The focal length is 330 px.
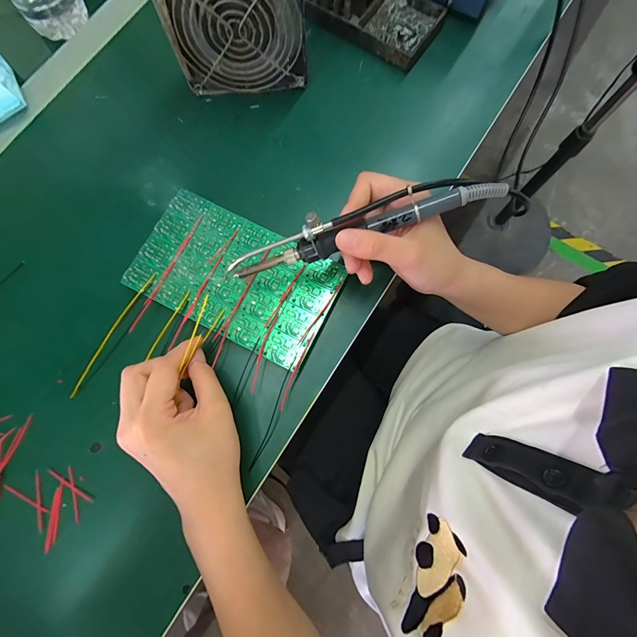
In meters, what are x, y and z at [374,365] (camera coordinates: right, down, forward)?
(0.074, 0.062, 0.433)

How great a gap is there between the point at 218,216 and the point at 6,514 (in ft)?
0.985

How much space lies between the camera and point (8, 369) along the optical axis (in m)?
0.283

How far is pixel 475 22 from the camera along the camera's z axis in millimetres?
351

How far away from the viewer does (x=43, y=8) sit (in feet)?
1.147

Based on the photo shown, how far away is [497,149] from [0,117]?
1269 millimetres

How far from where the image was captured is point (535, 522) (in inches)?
7.23

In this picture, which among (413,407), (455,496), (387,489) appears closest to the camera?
(455,496)

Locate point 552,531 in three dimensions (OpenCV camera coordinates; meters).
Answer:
(0.126, 0.115, 0.176)

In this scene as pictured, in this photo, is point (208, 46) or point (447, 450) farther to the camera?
point (208, 46)

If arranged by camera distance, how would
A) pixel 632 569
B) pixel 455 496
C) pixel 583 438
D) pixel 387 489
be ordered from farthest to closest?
1. pixel 387 489
2. pixel 455 496
3. pixel 583 438
4. pixel 632 569

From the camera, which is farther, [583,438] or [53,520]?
[53,520]

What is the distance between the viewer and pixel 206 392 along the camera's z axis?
23.5 centimetres

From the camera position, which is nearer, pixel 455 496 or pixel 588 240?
pixel 455 496

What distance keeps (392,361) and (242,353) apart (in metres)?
0.224

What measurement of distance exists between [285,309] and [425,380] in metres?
0.212

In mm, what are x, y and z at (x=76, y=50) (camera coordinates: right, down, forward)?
(-264, -292, 356)

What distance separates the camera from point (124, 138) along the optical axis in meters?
0.328

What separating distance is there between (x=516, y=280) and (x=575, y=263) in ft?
3.398

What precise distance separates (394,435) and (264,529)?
24.62 inches

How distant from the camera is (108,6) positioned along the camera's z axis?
0.364m

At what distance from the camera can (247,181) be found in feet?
1.046

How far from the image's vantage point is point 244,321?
10.98 inches
